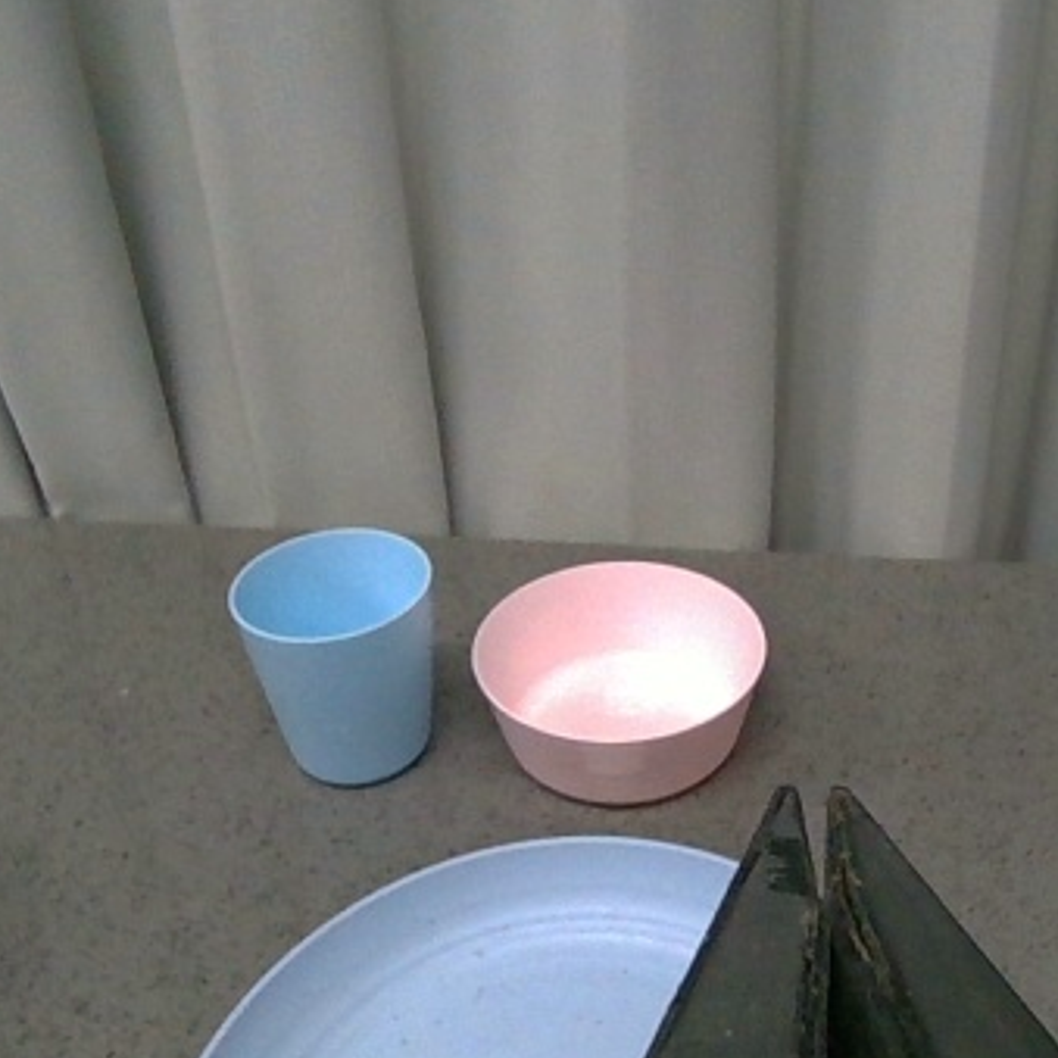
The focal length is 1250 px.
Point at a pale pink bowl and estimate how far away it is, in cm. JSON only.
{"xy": [619, 666], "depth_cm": 55.5}
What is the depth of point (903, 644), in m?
0.58
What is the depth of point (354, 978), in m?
0.40
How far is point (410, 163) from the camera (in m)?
0.57
